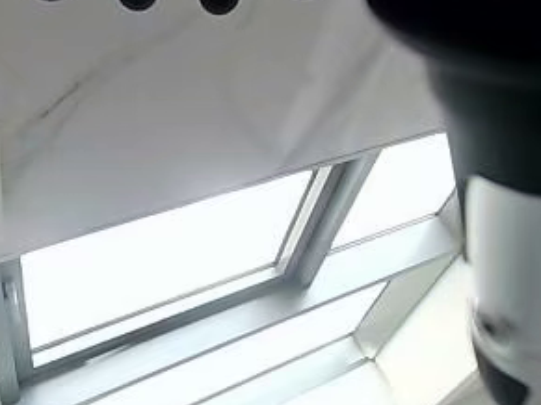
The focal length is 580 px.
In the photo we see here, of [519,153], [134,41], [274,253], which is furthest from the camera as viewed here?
[274,253]

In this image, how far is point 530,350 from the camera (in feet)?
0.30

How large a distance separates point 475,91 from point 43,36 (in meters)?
0.70

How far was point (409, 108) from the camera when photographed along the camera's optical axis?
48.17 inches

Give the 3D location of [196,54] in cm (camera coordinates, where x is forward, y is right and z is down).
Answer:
(81.6, -10.8, -21.5)

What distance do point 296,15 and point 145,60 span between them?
0.24 metres

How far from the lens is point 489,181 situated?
0.07 m

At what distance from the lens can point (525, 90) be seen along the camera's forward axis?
0.206 ft

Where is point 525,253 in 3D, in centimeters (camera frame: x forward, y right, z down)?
(8.0, 3.3, 0.6)

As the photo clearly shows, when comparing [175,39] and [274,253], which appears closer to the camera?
[175,39]

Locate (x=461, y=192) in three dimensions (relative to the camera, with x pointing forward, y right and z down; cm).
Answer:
(8.4, 2.7, -0.2)

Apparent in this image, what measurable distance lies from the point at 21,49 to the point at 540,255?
0.71 metres

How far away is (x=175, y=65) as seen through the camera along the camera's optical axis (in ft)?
2.66

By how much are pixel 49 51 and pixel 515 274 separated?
71.1 centimetres

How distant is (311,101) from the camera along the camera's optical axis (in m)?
1.03

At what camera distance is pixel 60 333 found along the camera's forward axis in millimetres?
1983

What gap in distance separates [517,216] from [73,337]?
85.17 inches

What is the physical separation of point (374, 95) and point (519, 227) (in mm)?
1080

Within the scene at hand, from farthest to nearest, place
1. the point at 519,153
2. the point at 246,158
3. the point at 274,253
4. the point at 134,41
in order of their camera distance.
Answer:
the point at 274,253
the point at 246,158
the point at 134,41
the point at 519,153

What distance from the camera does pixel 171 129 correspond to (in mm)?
903

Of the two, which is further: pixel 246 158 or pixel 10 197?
pixel 246 158

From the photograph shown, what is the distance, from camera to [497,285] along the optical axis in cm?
8.7
